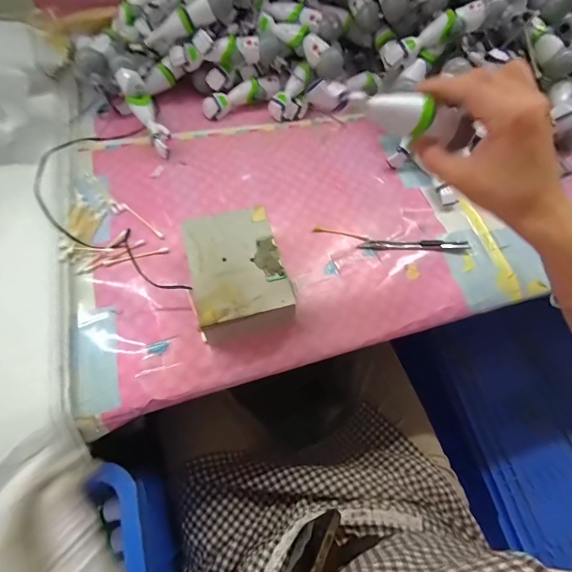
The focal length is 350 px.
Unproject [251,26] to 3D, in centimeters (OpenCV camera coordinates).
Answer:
(-5.0, -37.0, 49.4)

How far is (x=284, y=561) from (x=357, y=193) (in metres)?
0.45

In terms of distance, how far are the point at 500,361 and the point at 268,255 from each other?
69.1cm

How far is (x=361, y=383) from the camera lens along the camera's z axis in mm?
621

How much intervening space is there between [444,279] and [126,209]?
396mm

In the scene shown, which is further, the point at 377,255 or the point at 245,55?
the point at 245,55

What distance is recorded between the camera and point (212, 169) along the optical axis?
0.47 meters

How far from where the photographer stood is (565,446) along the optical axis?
72.9 cm

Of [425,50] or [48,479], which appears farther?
[425,50]

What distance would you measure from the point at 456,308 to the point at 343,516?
27.3 cm

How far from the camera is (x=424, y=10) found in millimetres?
478

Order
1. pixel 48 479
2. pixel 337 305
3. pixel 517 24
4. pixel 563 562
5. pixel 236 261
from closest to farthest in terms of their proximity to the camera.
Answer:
pixel 48 479 < pixel 236 261 < pixel 337 305 < pixel 517 24 < pixel 563 562

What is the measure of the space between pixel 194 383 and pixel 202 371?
14 millimetres

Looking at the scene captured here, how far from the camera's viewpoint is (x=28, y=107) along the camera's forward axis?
1.379ft

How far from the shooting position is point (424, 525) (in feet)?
1.30

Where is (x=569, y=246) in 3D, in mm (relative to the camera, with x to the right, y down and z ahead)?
(214, -30, 261)

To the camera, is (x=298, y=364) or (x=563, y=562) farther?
(x=563, y=562)

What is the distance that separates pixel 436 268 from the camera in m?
0.42

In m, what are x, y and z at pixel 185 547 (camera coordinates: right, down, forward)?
(-0.137, 0.354, 0.468)

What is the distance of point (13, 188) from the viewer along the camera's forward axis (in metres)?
0.41

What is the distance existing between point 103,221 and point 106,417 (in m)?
0.23

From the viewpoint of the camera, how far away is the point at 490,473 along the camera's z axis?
0.69 meters

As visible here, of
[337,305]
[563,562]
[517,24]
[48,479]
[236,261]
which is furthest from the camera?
[563,562]
